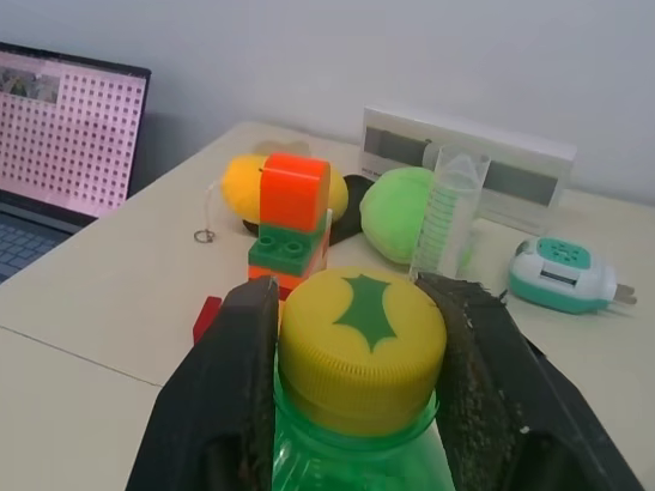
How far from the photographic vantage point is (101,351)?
29.8 cm

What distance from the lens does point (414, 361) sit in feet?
0.251

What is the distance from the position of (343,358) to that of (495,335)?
0.023 m

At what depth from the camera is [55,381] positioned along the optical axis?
0.275 meters

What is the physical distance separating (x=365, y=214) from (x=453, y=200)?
117mm

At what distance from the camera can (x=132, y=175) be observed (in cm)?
69.8

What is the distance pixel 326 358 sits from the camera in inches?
3.02

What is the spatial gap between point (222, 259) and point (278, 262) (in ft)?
0.383

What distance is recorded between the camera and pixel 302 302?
0.088 metres

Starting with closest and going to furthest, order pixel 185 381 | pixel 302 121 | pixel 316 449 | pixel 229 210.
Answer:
1. pixel 185 381
2. pixel 316 449
3. pixel 229 210
4. pixel 302 121

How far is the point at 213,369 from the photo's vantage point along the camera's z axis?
0.214 ft

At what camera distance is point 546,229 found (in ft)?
1.471

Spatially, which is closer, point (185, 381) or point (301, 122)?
point (185, 381)

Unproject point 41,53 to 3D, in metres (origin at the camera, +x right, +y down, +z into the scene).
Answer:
(-0.438, -0.295, 0.705)

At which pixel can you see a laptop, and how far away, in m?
(34, 139), 0.731 m

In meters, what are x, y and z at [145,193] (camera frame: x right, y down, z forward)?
(-0.183, -0.052, 0.470)

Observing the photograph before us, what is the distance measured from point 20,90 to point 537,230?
76.5 centimetres

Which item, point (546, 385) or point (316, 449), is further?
point (316, 449)
